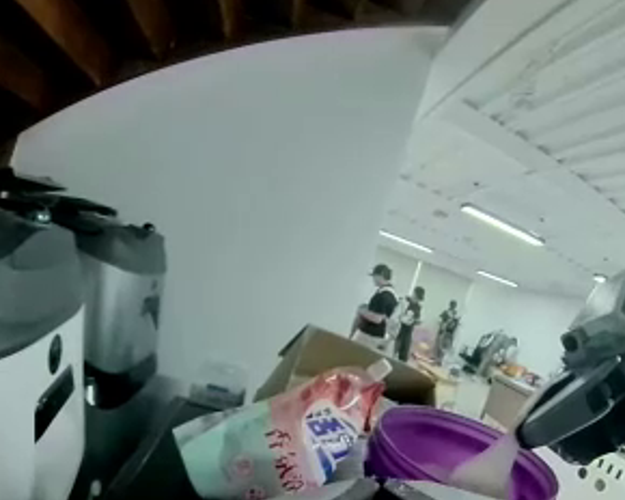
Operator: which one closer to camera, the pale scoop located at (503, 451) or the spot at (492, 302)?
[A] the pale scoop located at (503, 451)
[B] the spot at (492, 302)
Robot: A
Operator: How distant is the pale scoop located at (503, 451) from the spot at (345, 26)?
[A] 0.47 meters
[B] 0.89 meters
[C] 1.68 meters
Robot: C
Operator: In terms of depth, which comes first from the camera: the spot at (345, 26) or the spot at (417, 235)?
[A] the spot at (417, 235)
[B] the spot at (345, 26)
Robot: B
